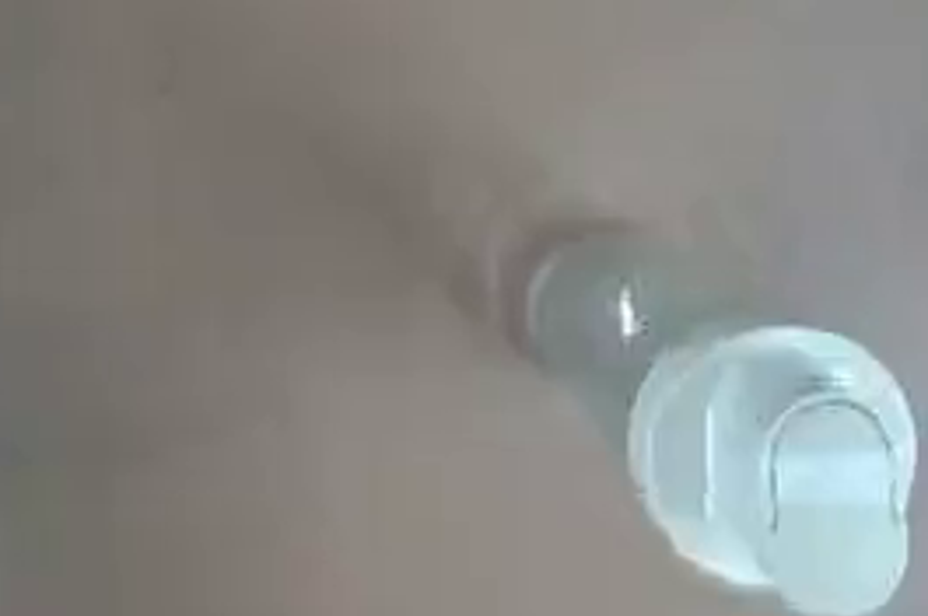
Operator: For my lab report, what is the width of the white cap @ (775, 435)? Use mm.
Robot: Approximately 61 mm.
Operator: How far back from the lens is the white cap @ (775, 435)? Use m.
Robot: Approximately 0.268 m.
